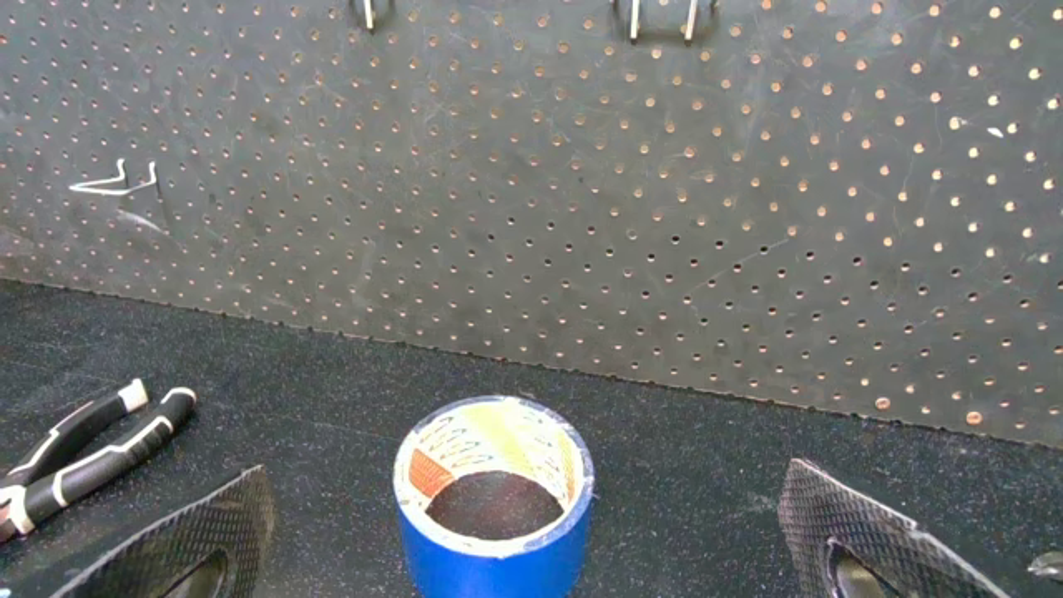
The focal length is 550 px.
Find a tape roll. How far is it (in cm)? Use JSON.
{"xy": [492, 434], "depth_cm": 28.9}
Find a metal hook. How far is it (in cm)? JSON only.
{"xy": [83, 188], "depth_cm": 41.5}
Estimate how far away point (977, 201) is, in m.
0.285
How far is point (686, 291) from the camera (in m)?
0.340
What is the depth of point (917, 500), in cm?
29.1
